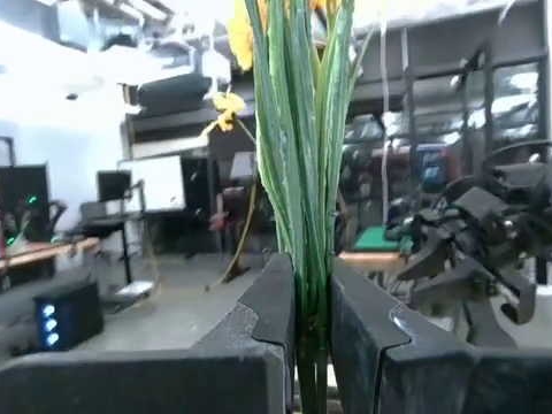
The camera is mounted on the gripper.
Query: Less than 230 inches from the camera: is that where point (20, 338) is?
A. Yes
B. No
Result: A
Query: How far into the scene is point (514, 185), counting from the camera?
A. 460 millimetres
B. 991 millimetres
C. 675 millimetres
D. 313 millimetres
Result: A
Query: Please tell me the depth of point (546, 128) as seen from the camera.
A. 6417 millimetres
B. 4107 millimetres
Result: B
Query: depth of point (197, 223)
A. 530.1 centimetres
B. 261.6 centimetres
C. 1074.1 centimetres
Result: A
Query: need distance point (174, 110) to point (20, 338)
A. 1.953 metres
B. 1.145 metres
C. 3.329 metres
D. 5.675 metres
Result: C
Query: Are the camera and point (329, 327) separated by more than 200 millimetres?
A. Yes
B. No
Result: B
